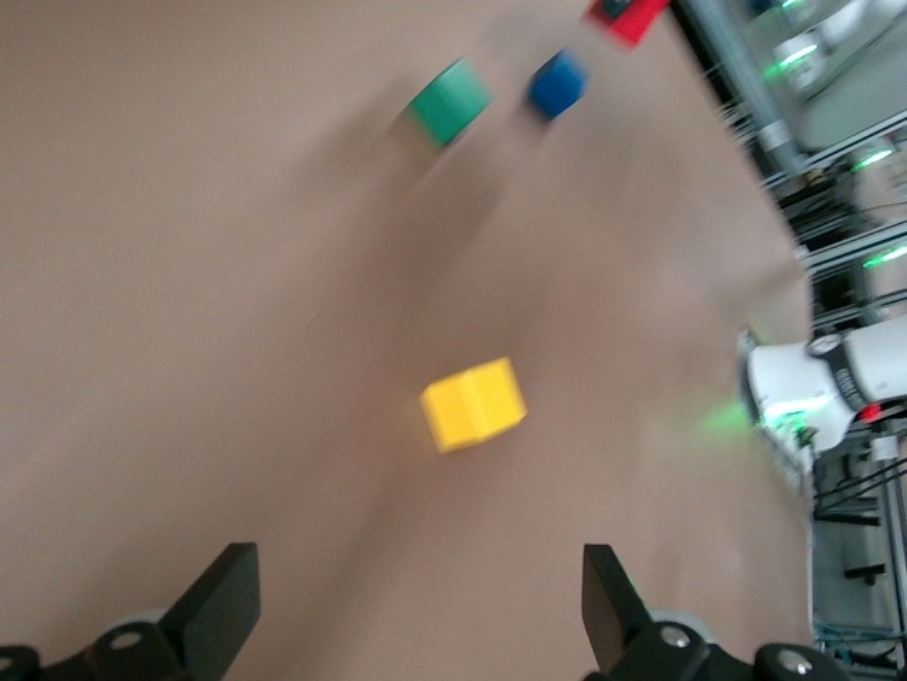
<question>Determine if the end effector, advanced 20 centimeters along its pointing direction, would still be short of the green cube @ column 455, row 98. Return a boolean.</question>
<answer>True</answer>
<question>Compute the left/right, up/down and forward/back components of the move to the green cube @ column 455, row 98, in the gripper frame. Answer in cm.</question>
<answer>Right 0.8 centimeters, up 25.8 centimeters, forward 36.1 centimeters.</answer>
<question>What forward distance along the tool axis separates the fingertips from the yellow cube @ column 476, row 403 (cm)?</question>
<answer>25.3 centimeters.</answer>
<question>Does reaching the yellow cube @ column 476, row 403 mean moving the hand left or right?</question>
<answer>Right.</answer>
